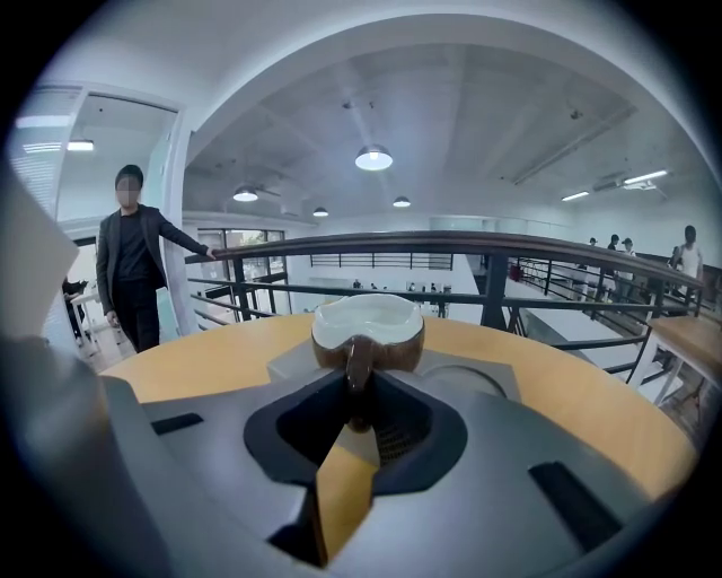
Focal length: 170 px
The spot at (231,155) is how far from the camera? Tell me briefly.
Estimated at 2.52 m.

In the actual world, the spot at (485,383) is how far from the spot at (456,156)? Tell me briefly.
I'd say 5.17 m.

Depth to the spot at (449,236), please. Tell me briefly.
0.51 m.

